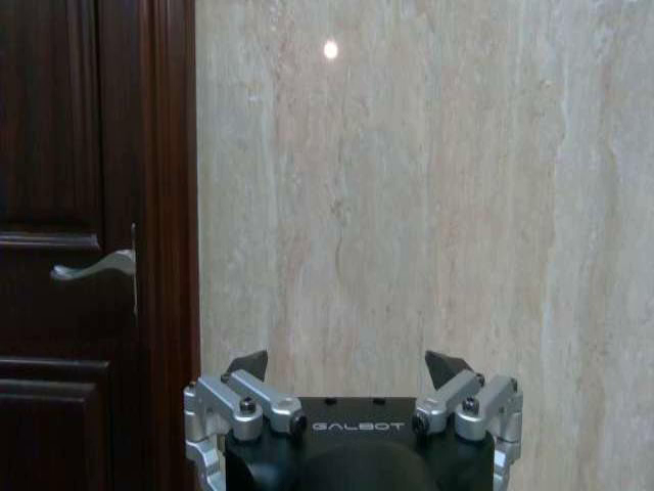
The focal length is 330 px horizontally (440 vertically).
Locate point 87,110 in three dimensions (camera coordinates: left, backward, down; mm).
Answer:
(333, -455, -144)

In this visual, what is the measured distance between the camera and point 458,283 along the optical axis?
34.1 centimetres

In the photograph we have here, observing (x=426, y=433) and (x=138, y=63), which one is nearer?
(x=426, y=433)

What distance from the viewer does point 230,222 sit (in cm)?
35.4

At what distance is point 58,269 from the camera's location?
42.0 cm

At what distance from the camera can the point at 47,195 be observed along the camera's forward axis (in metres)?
0.47

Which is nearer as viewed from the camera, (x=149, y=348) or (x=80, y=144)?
(x=149, y=348)

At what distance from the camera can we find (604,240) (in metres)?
0.33

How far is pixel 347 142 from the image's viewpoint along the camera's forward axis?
0.34 metres

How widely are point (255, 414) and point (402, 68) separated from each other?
29.1cm

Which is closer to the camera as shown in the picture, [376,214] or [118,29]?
[376,214]

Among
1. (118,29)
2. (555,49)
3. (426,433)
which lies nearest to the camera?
(426,433)

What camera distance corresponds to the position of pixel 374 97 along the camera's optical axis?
33.5 centimetres

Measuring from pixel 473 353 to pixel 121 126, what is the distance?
1.619 ft

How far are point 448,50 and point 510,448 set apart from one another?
0.28 metres

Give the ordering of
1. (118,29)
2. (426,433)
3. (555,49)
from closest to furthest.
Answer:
(426,433) < (555,49) < (118,29)

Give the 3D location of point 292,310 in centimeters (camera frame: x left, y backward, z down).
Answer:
(3.9, -35.5, 4.7)

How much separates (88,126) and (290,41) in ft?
1.04

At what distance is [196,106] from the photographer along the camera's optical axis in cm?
34.8

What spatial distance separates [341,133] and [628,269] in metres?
0.30

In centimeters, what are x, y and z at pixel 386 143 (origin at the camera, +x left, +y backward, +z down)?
(-5.8, -33.7, -8.1)

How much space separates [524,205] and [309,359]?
250 mm

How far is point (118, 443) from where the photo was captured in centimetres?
48.7
